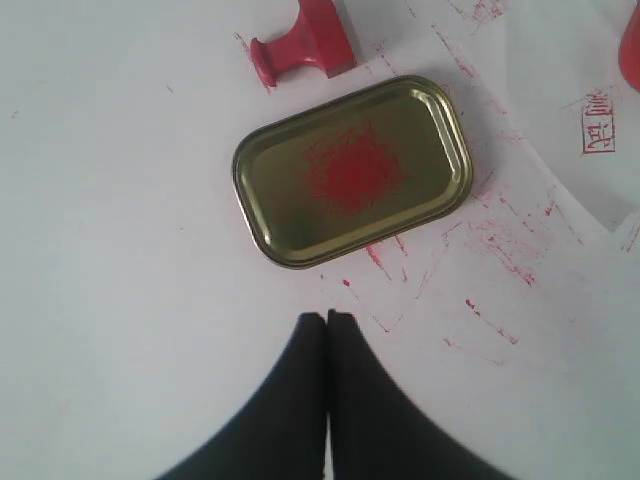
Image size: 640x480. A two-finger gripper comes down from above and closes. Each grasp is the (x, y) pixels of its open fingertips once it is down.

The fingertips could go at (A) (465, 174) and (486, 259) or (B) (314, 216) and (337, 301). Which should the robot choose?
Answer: B

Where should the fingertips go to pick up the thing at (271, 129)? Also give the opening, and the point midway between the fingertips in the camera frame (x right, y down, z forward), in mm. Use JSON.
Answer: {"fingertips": [[361, 212], [383, 268]], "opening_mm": 36, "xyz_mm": [32, 14, 292]}

